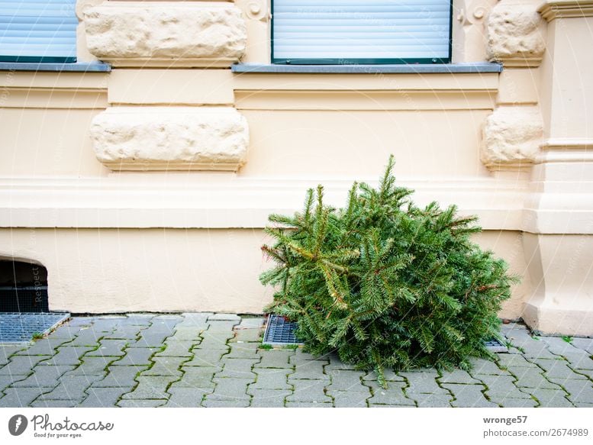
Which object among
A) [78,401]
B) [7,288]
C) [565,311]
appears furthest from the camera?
[7,288]

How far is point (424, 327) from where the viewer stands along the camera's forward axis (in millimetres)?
3197

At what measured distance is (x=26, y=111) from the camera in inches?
170

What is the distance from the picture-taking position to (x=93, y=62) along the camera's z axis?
424cm

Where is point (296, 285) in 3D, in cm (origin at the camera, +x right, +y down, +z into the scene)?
(0, 38, 339)

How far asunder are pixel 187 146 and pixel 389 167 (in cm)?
155

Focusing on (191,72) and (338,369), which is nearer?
(338,369)

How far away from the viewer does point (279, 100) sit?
14.1 ft

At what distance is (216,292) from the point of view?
14.0 ft

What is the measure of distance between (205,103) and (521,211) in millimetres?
2445

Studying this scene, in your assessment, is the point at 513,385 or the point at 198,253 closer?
the point at 513,385

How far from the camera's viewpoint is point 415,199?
4.24m

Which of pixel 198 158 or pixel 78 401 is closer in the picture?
pixel 78 401

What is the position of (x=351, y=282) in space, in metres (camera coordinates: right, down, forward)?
(0.32, 0.34, 3.28)

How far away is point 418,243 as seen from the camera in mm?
3248

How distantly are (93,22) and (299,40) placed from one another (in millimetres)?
1504

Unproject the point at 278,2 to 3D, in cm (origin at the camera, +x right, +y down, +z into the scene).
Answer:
(-14, -169, 439)

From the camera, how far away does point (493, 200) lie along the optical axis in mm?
4194

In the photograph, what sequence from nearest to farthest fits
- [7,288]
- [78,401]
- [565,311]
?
1. [78,401]
2. [565,311]
3. [7,288]

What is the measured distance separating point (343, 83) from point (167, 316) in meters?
2.17

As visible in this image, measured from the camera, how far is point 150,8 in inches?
161

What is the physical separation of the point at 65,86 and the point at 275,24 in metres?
1.64

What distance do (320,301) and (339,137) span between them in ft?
5.00
